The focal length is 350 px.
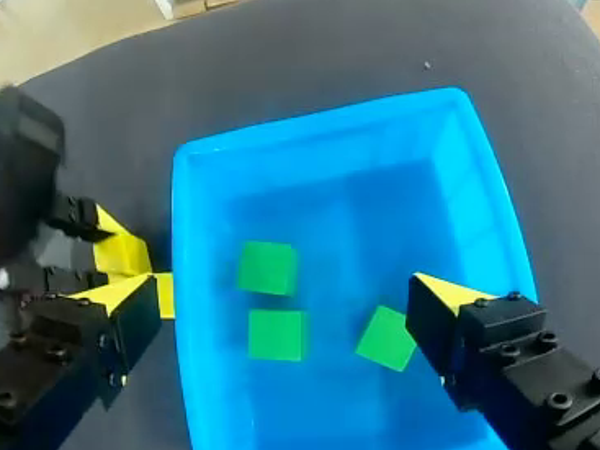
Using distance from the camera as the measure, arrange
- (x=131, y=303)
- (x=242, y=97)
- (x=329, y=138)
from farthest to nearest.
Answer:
(x=242, y=97) → (x=329, y=138) → (x=131, y=303)

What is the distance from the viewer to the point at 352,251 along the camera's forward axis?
220mm

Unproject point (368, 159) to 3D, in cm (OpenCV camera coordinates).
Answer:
(4.4, -4.1, 21.5)

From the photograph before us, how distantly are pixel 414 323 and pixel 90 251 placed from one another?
266 mm

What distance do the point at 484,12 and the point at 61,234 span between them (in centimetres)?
46.3

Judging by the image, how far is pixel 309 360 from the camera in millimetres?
208

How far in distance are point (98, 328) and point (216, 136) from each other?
0.438 ft

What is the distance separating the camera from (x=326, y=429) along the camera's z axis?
0.195 meters

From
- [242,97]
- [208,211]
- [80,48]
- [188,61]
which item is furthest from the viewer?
[80,48]

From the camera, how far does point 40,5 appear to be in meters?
1.800

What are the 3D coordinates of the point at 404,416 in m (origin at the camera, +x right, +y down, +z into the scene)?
(0.064, 0.125, 0.189)

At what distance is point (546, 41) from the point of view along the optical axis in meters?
0.234

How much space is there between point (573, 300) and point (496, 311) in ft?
0.600

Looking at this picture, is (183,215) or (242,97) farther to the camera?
(242,97)

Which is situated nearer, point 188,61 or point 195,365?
point 195,365

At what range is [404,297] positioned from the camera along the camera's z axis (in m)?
0.207

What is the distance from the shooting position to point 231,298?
8.55 inches

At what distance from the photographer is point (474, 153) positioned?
16.2cm

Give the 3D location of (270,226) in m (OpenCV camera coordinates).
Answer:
(-0.020, 0.001, 0.233)

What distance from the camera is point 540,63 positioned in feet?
0.757

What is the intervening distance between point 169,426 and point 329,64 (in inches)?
12.50

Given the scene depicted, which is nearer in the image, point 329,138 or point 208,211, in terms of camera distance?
point 329,138

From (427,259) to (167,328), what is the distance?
0.606 feet
